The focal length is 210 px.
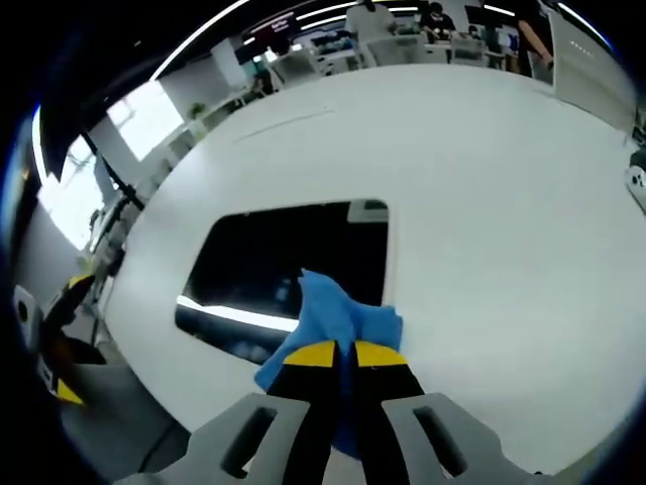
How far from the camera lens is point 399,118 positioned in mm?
297

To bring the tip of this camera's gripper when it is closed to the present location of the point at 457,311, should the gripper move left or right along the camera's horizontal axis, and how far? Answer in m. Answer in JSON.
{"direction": "right", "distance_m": 0.073}

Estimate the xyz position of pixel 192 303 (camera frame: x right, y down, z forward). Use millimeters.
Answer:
(-157, 62, 193)

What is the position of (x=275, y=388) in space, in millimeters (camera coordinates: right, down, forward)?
(-22, 52, 64)

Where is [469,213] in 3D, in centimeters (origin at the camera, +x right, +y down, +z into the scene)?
(12.2, -3.0, 16.2)

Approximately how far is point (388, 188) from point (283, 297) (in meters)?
0.146

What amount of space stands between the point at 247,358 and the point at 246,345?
11 millimetres

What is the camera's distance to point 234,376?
0.461 ft

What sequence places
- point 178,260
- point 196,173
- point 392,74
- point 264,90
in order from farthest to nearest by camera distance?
point 264,90 > point 392,74 > point 196,173 > point 178,260

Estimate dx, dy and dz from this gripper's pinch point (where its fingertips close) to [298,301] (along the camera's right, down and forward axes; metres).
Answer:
(-0.039, -0.014, 0.031)

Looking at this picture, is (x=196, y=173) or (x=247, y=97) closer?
(x=196, y=173)

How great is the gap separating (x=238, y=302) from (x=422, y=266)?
0.159m

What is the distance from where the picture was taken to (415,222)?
174 millimetres

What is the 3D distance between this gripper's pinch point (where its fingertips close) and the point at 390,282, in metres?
0.047

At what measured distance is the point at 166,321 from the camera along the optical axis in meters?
0.198

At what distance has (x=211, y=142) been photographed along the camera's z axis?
2.079ft

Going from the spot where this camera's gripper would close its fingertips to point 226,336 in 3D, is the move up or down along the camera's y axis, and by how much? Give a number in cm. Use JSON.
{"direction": "down", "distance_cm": 2.3}

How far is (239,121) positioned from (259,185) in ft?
2.018

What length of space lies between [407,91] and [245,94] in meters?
4.228

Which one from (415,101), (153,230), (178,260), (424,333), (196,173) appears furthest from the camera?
(196,173)

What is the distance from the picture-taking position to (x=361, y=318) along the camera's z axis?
11.5cm

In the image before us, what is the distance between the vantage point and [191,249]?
261 millimetres

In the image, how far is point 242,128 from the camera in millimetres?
568

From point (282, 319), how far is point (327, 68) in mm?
2683

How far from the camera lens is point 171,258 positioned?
270mm

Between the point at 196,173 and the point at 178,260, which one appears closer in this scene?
the point at 178,260
